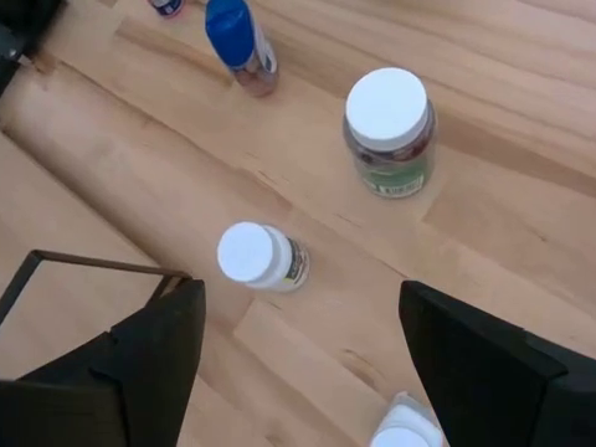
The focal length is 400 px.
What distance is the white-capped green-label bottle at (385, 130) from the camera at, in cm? 25.5 cm
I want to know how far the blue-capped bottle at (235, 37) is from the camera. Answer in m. 0.342 m
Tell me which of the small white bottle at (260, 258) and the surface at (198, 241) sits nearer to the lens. The small white bottle at (260, 258)
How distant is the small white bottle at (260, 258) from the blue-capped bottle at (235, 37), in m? 0.194 m
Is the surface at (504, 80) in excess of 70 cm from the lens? No
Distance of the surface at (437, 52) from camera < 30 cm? No
